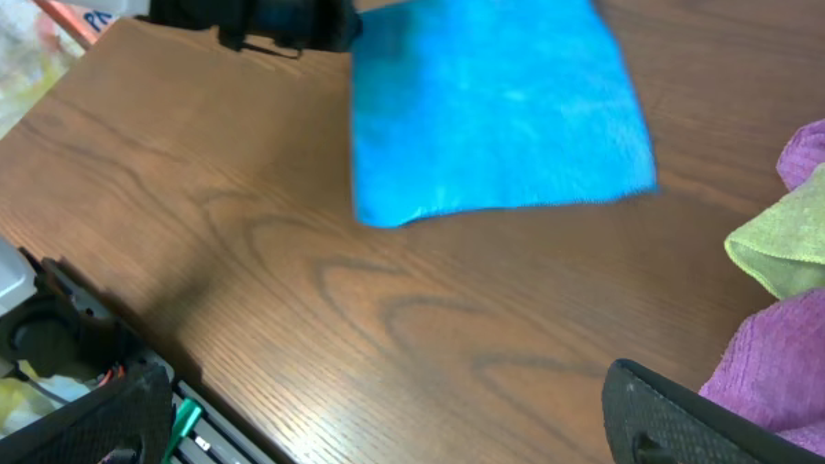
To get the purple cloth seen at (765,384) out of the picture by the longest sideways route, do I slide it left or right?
left

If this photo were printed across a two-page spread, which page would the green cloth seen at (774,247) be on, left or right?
right

